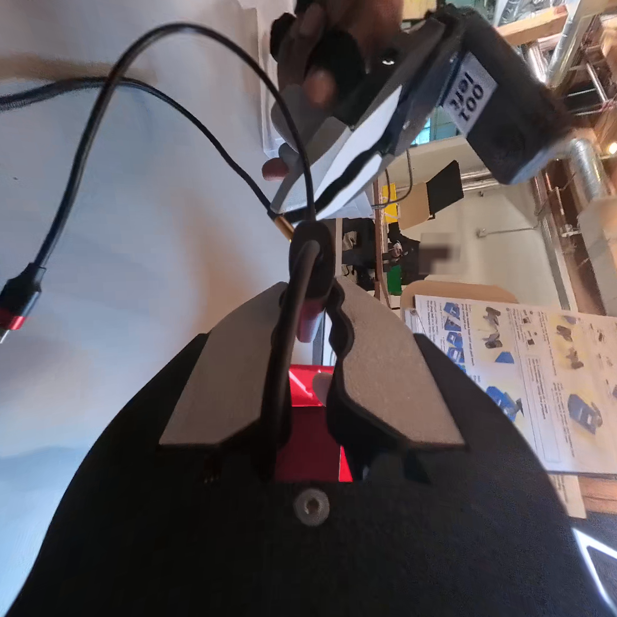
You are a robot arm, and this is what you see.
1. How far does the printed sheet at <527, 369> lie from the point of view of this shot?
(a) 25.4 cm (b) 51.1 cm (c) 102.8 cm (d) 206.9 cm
b
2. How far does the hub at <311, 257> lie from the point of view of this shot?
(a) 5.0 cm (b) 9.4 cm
b
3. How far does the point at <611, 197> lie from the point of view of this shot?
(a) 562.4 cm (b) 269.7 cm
b
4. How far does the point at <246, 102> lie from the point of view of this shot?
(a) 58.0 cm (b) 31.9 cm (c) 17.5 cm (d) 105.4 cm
b
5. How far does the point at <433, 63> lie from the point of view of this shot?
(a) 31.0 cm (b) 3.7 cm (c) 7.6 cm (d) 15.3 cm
d
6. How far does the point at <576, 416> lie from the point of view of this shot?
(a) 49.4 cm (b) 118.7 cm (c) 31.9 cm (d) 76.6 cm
a
